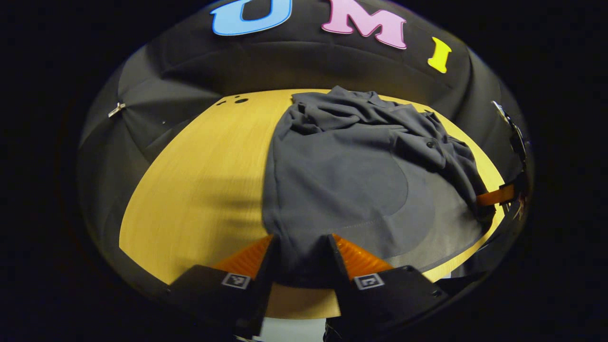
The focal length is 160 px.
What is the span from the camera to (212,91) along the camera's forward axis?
0.508 meters

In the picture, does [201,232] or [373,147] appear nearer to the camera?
[201,232]

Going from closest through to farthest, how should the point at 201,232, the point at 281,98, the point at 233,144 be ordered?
the point at 201,232 → the point at 233,144 → the point at 281,98

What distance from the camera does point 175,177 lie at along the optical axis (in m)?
0.208

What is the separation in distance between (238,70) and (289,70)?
8.26 inches

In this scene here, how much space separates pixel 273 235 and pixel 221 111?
490mm

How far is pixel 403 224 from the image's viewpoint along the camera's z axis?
15.0cm

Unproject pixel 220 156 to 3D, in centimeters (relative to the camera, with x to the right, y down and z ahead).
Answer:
(-15.0, -3.7, 24.3)

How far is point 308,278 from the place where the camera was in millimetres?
114

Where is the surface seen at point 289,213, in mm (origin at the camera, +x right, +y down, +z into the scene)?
(-16, 49, 166)

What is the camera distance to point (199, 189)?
192 mm

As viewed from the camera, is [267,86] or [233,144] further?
[267,86]

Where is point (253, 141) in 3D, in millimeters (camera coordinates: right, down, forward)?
(-97, -74, 274)

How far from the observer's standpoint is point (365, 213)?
163 millimetres

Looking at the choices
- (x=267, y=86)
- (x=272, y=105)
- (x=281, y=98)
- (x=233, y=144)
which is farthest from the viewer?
(x=267, y=86)

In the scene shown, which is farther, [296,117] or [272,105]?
[272,105]

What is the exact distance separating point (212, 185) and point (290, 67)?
0.565 meters

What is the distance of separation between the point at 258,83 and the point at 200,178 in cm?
54.9

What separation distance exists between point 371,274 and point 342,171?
0.533ft

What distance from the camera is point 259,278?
0.068 meters

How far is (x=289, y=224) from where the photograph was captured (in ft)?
0.511

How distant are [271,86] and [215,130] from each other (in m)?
0.390

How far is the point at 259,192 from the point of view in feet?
0.624
